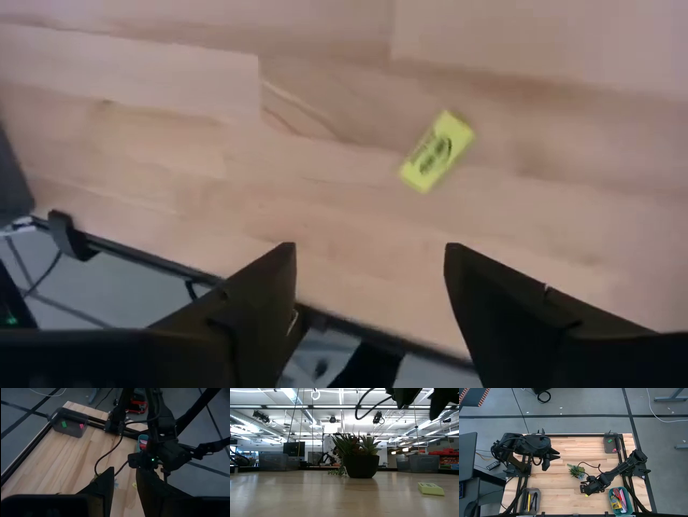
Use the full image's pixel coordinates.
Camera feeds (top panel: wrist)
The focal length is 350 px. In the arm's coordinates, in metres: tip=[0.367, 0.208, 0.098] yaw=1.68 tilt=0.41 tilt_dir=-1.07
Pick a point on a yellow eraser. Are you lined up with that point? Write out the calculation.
Yellow eraser: at (436, 151)
Spot straight below the gripper: (430, 144)
Offset right in the picture: about 0.004 m
Offset up in the picture: about -0.003 m
Picture right, in the arm's axes = (cos(yaw), sin(yaw)) = (cos(1.68), sin(1.68)) = (-0.109, 0.994)
Picture up, in the arm's axes = (-sin(yaw), cos(yaw)) = (-0.994, -0.109)
Move = offset right * picture right + offset up * picture up = 0.004 * (-0.109, 0.994) + (-0.003) * (-0.994, -0.109) = (0.003, 0.004) m
Goal = tip + move = (0.367, 0.208) + (0.003, 0.004) = (0.370, 0.212) m
Length of the move = sqrt(0.003^2 + 0.004^2) = 0.005 m
Lined up (within 0.02 m)? 0.005 < 0.02, so yes
